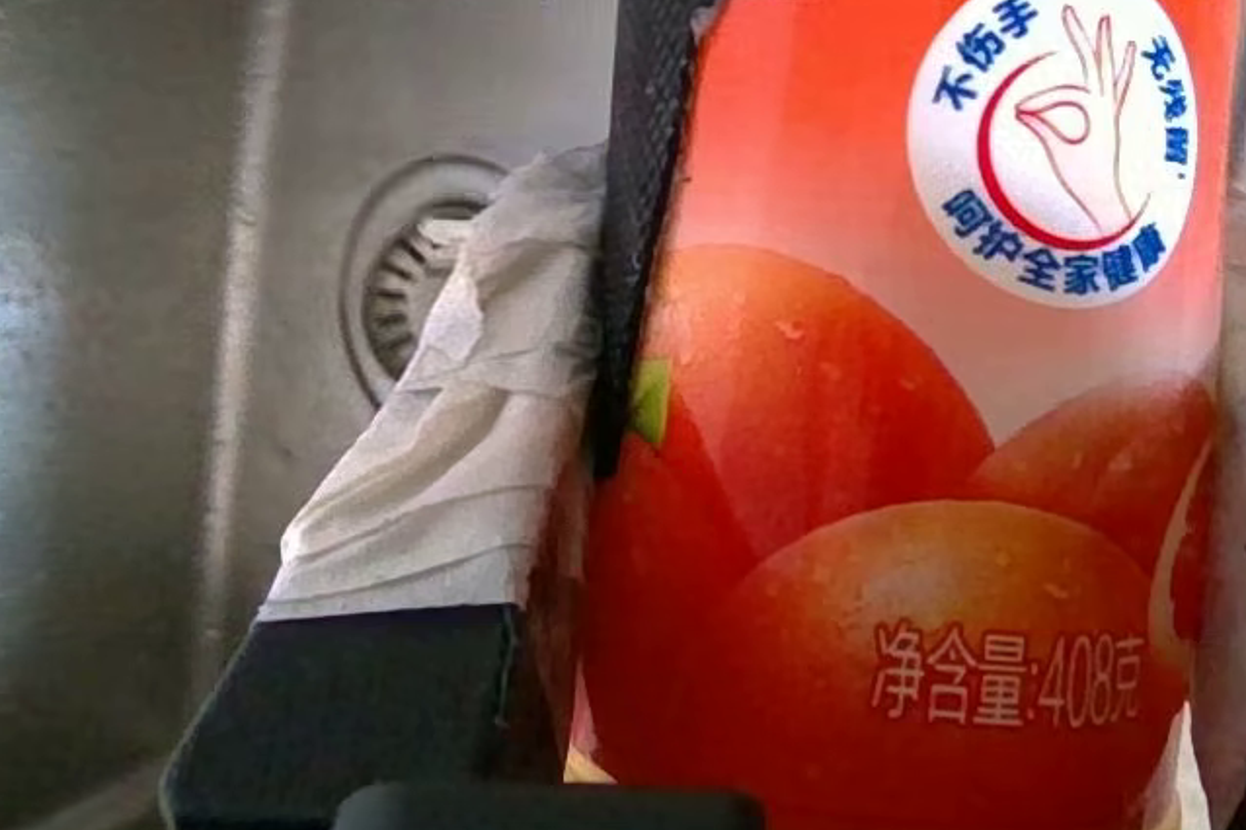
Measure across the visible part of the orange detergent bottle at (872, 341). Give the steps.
Physical span: about 4.8 cm
Endpoints: (638, 322), (1211, 369)
Span in the image = sqrt((1211 - 638)^2 + (369 - 322)^2) = 575 px
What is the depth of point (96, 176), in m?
0.448
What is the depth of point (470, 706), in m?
0.080
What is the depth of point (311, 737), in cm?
7.8
